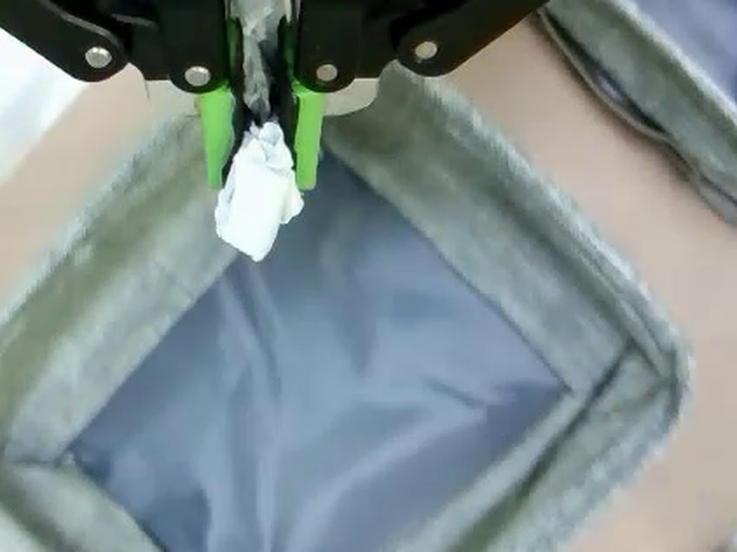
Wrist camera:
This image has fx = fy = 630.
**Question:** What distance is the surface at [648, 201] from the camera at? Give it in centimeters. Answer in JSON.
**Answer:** {"estimate_cm": 28.8}

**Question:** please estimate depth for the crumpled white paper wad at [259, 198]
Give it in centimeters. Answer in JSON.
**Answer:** {"estimate_cm": 13.0}

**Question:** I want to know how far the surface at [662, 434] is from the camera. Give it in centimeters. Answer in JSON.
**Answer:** {"estimate_cm": 21.4}

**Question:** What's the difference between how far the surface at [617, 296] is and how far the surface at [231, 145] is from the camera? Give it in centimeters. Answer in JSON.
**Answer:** {"estimate_cm": 10.3}

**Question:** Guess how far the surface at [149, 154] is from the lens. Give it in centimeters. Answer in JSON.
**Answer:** {"estimate_cm": 23.0}

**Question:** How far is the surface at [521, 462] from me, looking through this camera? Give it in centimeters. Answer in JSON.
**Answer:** {"estimate_cm": 27.3}

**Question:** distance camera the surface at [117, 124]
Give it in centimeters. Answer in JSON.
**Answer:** {"estimate_cm": 32.1}

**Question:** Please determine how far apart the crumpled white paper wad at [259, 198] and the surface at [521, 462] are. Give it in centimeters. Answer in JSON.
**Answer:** {"estimate_cm": 19.7}

